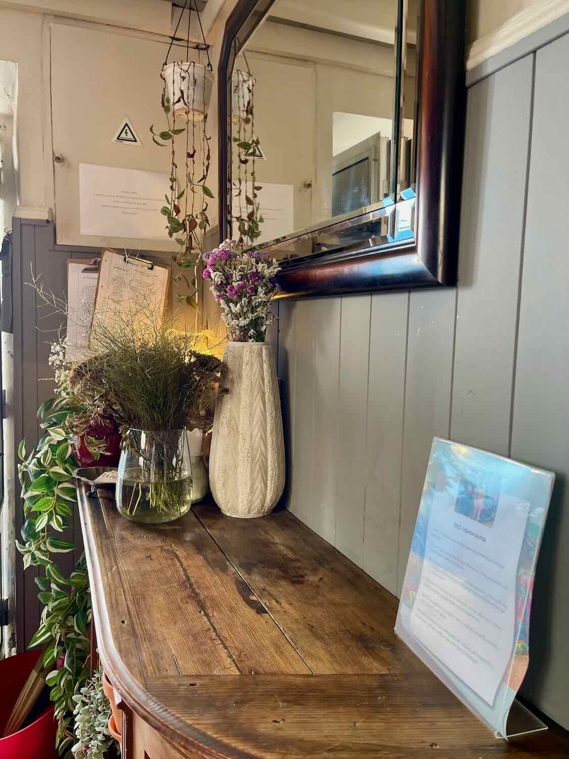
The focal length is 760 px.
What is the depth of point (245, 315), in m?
1.43
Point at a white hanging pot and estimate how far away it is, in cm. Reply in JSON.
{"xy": [188, 89], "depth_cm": 174.9}
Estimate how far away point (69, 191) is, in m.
1.88
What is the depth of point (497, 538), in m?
0.93
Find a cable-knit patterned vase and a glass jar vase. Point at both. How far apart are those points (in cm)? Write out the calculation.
Cable-knit patterned vase: at (247, 435), depth ≈ 142.5 cm
Glass jar vase: at (154, 476), depth ≈ 141.2 cm
Offset in the image plane ≈ 18.8 cm
Depth offset = 142.5 − 141.2 = 1.3 cm
Straight-line distance = √(offset in the image plane² + depth offset²) = √(18.8² + 1.3²) = 18.8 cm
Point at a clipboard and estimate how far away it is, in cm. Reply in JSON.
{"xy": [80, 306], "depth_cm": 191.0}
